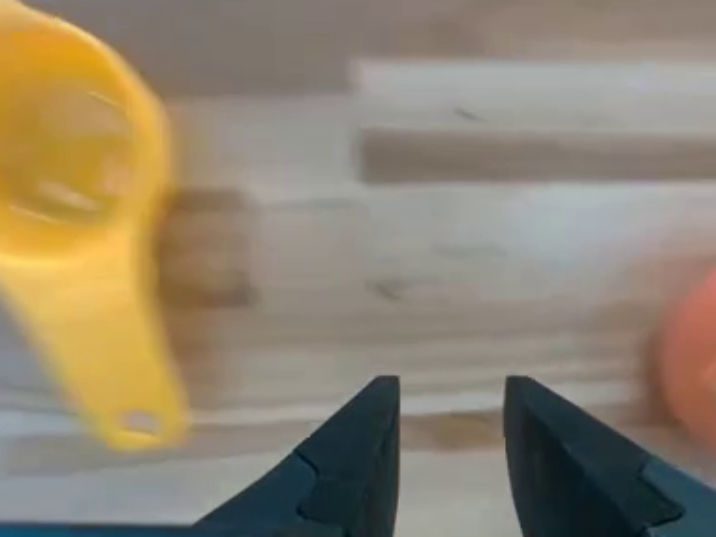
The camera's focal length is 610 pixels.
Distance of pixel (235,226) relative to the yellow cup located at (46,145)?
My estimate is 2.6 inches.
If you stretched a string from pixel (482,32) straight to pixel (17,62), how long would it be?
Somewhere around 6.0 inches.
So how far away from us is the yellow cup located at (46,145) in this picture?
Looks like 8.1 inches.
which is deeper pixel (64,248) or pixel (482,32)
pixel (482,32)
